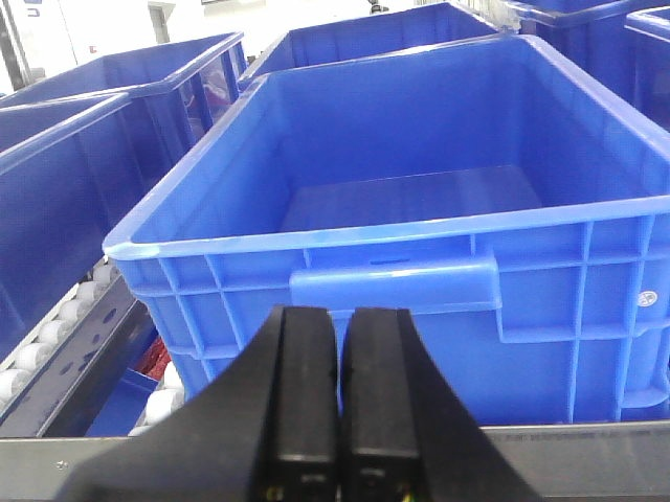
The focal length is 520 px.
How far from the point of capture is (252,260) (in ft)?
0.91

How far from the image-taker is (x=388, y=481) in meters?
0.07

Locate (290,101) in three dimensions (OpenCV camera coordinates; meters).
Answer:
(-0.041, -0.159, 0.650)

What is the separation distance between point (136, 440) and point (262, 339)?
0.117 ft

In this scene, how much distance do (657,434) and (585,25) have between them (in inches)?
20.41

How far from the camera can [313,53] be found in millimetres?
962

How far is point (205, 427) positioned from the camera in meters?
0.07

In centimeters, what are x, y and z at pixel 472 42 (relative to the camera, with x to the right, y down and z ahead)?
(16.9, -21.1, 58.8)

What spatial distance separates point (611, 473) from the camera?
28.2cm

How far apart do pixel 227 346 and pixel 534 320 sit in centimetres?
17.6

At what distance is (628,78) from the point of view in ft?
2.03

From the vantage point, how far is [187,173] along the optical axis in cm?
38.7

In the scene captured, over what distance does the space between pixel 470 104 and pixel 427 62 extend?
0.07 meters

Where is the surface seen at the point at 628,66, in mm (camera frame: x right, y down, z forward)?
(365, -194, 621)

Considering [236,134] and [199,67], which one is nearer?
[236,134]

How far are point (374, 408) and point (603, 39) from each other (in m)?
0.70

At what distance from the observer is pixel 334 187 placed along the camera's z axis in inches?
26.74

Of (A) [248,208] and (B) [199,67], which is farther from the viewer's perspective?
(B) [199,67]

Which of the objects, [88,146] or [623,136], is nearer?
[623,136]

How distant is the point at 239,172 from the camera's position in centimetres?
50.9

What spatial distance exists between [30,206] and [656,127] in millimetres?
521

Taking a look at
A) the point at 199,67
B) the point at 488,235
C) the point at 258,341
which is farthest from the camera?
the point at 199,67

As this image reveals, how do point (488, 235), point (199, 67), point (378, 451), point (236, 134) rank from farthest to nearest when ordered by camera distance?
point (199, 67) > point (236, 134) > point (488, 235) > point (378, 451)
